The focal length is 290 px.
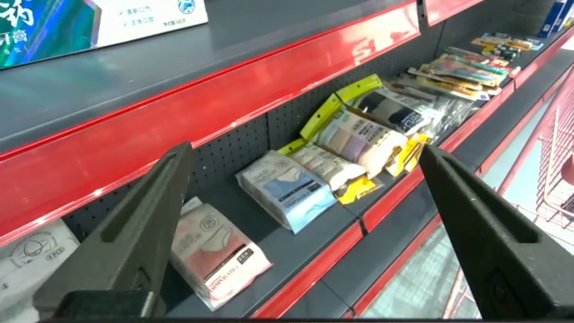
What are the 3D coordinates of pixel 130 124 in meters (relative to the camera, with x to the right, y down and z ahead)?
(-0.097, -0.026, 0.182)

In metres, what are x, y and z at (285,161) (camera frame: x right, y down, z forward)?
(-0.003, -0.010, 0.701)

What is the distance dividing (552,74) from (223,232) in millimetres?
2216

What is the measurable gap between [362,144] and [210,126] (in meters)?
0.547

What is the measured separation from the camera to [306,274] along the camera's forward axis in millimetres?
564

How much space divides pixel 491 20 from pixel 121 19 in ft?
5.767

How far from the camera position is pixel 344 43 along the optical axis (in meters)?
0.274

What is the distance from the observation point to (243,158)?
0.760m

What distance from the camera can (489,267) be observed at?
0.288 feet

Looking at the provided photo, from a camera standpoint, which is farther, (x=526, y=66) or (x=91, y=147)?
(x=526, y=66)

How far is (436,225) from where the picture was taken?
110.4cm

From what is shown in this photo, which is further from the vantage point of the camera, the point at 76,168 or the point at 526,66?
the point at 526,66

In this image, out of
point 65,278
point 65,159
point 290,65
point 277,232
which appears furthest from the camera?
point 277,232

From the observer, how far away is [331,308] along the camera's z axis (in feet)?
2.943

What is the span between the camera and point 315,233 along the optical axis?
606mm

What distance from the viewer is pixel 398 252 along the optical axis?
39.54 inches

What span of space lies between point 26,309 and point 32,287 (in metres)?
0.028

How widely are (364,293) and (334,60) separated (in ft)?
2.737

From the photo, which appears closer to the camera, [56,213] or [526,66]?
[56,213]

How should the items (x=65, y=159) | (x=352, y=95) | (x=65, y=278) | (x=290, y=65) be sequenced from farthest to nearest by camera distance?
1. (x=352, y=95)
2. (x=290, y=65)
3. (x=65, y=159)
4. (x=65, y=278)

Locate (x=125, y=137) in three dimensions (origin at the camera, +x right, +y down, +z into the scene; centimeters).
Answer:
(-10.0, -1.8, 18.2)

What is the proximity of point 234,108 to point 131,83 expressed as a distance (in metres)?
0.069

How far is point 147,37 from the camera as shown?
0.253 m
